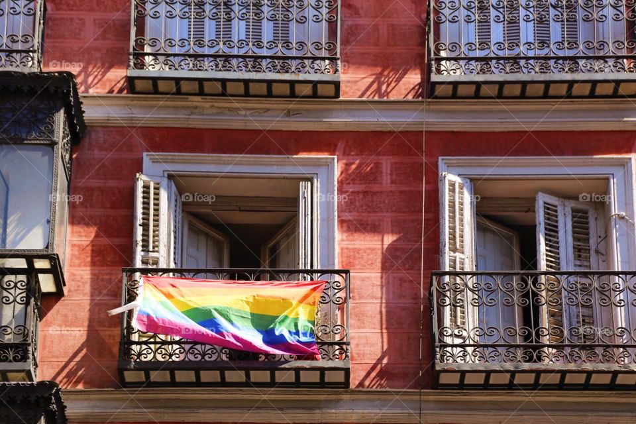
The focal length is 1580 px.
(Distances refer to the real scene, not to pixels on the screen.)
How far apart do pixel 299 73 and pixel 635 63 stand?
424 centimetres

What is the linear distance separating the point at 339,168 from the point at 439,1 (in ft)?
8.58

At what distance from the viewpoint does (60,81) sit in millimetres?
18516

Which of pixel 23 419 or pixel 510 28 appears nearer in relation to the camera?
pixel 23 419

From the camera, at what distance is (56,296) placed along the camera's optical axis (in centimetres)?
1858

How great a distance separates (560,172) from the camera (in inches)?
765

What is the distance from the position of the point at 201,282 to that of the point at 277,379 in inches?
56.0

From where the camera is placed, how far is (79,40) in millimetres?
19984

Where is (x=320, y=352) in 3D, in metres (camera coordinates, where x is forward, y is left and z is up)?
(18.11, -0.03, -1.60)

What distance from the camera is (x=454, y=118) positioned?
19.6 meters

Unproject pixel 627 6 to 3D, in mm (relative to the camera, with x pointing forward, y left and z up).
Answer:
(20172, -3943, 2610)

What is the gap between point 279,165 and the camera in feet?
63.8

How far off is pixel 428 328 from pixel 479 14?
14.1ft

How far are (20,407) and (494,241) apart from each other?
6540 millimetres

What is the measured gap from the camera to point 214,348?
59.3 feet

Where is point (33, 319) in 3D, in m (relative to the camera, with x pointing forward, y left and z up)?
(18.12, 3.25, -1.23)

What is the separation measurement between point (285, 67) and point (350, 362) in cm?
388

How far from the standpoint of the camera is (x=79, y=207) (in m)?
19.1

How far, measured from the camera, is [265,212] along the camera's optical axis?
66.4ft

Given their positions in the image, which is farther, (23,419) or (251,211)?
(251,211)
